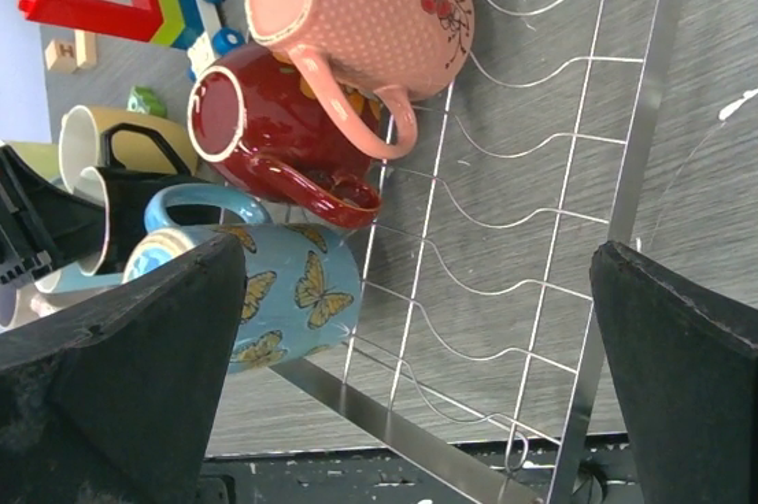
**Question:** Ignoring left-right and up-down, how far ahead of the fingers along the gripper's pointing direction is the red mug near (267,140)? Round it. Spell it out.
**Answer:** Six inches.

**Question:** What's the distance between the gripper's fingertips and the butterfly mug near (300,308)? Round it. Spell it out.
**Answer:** Eight inches.

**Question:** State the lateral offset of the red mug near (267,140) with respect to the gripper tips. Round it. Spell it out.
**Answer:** Left by three inches.

